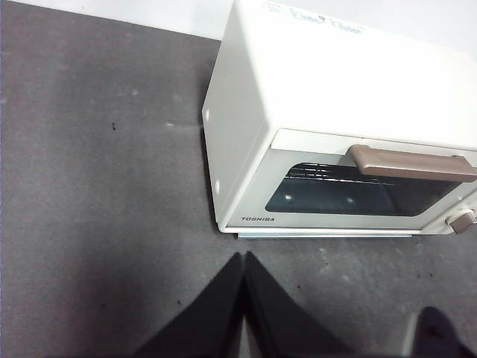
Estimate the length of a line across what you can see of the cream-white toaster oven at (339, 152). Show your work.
Physical size ≈ 27.2 cm
Opposite edges: (339, 20), (339, 236)
Size in the image = 236 - 20 = 216 px
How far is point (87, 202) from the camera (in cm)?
39.5
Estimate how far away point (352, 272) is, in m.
0.450
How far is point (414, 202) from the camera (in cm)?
44.1
